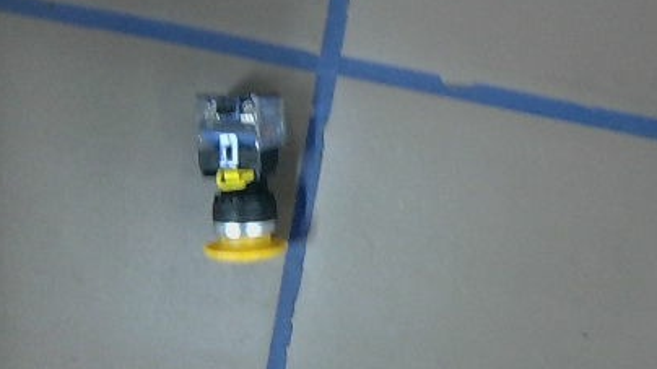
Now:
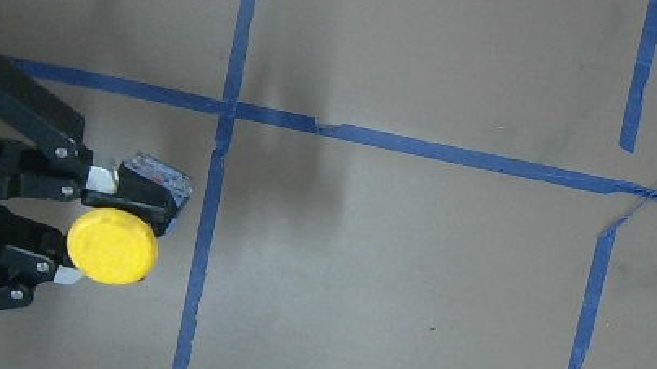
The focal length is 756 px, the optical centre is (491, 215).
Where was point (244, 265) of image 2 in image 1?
[351, 258]
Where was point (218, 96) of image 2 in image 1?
[316, 49]
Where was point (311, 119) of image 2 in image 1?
[435, 77]
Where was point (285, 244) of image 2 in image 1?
[402, 233]
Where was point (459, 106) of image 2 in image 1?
[628, 58]
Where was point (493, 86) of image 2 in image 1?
out of view
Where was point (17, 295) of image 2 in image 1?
moved
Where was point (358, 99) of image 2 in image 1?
[497, 49]
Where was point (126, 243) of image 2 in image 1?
moved
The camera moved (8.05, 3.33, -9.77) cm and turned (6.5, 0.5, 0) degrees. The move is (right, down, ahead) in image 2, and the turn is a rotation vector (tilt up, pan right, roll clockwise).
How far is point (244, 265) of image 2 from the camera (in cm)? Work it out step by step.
Same point in image 1: (351, 258)
Lens distortion: small
Without the rotation = (351, 258) rotated by (-6.5, -0.5, 0) degrees = (342, 345)
Disparity in x = 342 − 244 = 98 px
Pixels from centre = 342 − 491 = -149 px
Depth = (focal length × move right − pixels from centre × move ahead) ÷ disparity = (756 × 8.05 − (-149) × (-9.77)) ÷ 98 = (6085.8 − 1455.73) ÷ 98 = 4630.07 ÷ 98 = 47.2 cm
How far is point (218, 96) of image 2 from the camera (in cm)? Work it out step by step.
Same point in image 1: (316, 49)
Lens distortion: small
Without the rotation = (316, 49) rotated by (-6.5, -0.5, 0) degrees = (312, 137)
Disparity in x = 312 − 218 = 94 px
Pixels from centre = 312 − 491 = -179 px
Depth = (focal length × move right − pixels from centre × move ahead) ÷ disparity = (756 × 8.05 − (-179) × (-9.77)) ÷ 94 = (6085.8 − 1748.83) ÷ 94 = 4336.97 ÷ 94 = 46.1 cm
